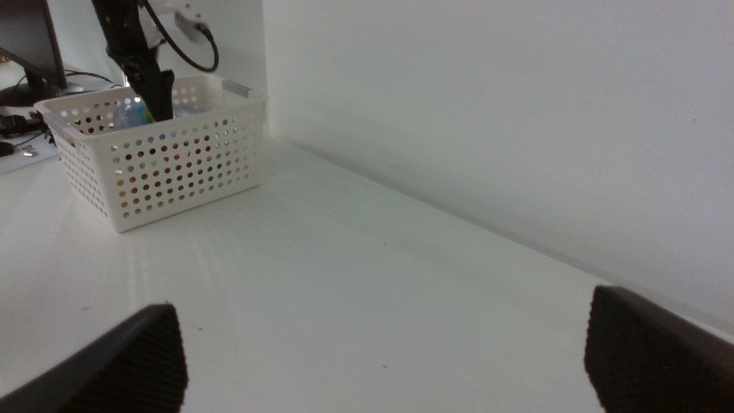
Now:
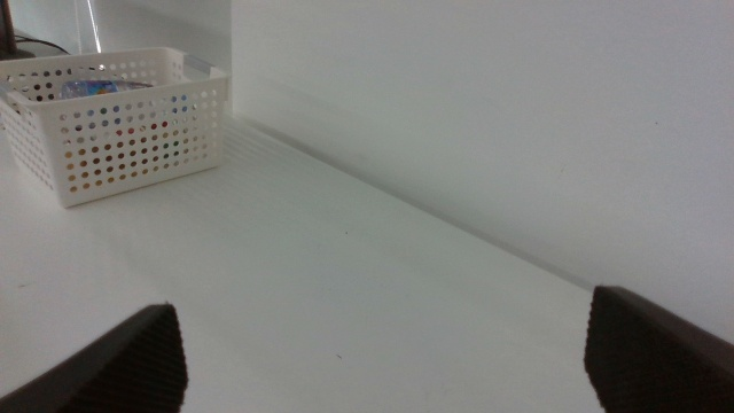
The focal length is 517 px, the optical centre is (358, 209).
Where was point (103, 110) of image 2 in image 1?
[150, 139]
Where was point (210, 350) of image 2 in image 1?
[261, 364]
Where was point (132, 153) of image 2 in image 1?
[179, 177]
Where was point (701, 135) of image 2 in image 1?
out of view
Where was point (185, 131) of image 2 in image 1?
[227, 154]
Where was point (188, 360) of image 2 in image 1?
[241, 375]
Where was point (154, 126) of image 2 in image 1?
[198, 151]
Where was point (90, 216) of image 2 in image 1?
[143, 239]
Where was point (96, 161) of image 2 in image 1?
[146, 187]
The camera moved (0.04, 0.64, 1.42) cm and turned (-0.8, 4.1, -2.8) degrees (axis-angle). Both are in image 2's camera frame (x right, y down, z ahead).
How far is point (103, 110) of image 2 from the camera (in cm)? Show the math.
In image 1: (150, 139)
Lens distortion: small
Corrected for the turn = (150, 139) rotated by (0.8, -4.1, 2.8) degrees = (109, 118)
Disparity in y = 118 - 110 = 8 px, too small to triangulate
Depth by eye ≈ 64.2 cm
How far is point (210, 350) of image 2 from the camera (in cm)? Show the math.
In image 1: (261, 364)
Lens distortion: small
Corrected for the turn = (261, 364) rotated by (0.8, -4.1, 2.8) degrees = (215, 353)
Disparity in x = 215 - 210 = 5 px, too small to triangulate
Depth by eye ≈ 47.4 cm
